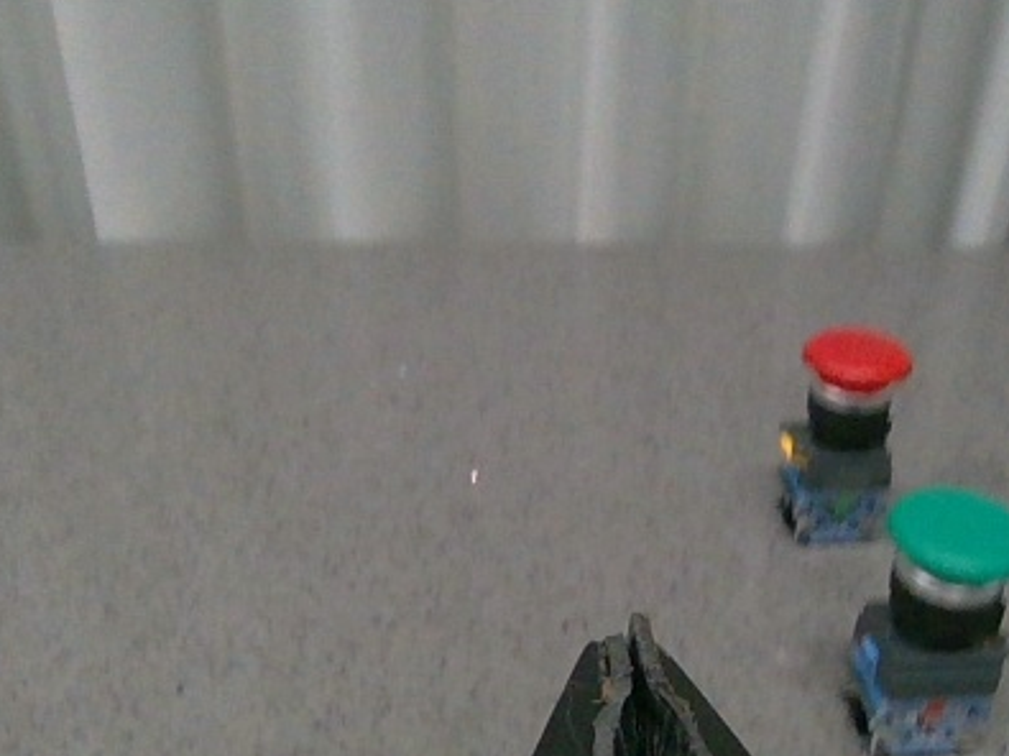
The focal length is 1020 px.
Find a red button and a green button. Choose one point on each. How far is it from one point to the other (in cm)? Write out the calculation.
Red button: pixel (851, 356), depth ≈ 35.7 cm
Green button: pixel (959, 535), depth ≈ 26.5 cm
Gap in the image plane ≈ 5.5 cm
Depth gap = 35.7 − 26.5 = 9.2 cm
Total distance = √(gap in the image plane² + depth gap²) = √(5.5² + 9.2²) = 10.7 cm
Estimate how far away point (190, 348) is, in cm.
54.3
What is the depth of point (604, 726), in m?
0.084
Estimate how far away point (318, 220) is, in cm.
69.3
